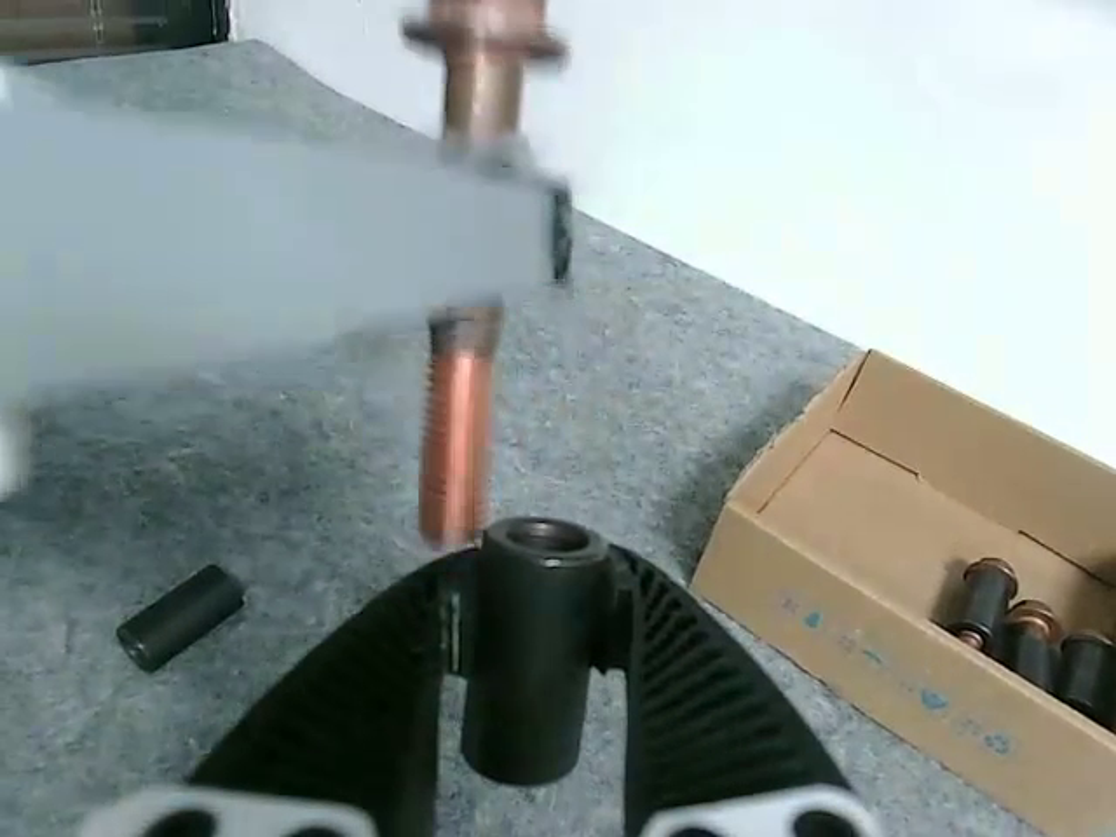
How far does the loose sleeve at pixel column 180, row 616 sit from the black sleeve at pixel column 529, row 672? Reply in plain English. The actual distance between the black sleeve at pixel column 529, row 672 and the loose sleeve at pixel column 180, row 616 is close to 6.8 inches.
How wide is the loose sleeve at pixel column 180, row 616, for grasping purposes? Reply in plain English. Width-wise, the loose sleeve at pixel column 180, row 616 comes in at 0.7 inches.
Pick the nearer of the loose sleeve at pixel column 180, row 616 and the black sleeve at pixel column 529, row 672. Reply in plain English. Depth-wise, of the loose sleeve at pixel column 180, row 616 and the black sleeve at pixel column 529, row 672, the nearer is the black sleeve.
